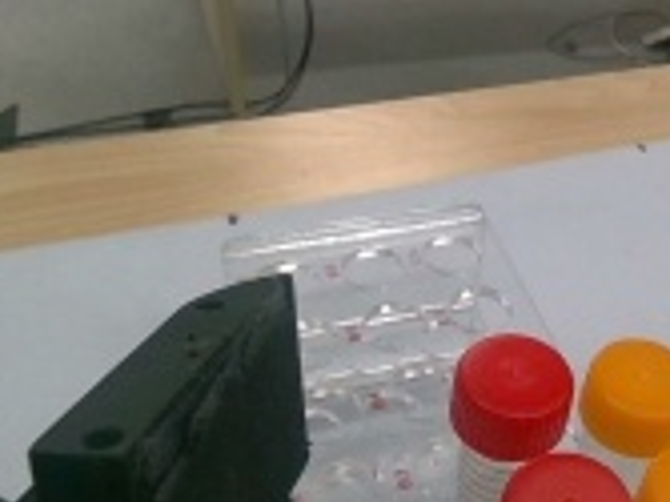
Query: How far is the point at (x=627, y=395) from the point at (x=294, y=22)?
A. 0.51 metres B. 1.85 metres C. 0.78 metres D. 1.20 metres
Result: B
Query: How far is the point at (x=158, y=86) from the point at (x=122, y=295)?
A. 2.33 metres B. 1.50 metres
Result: B
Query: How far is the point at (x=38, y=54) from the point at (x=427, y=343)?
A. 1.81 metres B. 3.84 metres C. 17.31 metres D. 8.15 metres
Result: A
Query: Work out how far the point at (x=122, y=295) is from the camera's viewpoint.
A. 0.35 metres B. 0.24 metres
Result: A
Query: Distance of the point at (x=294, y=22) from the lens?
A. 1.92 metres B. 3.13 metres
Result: A
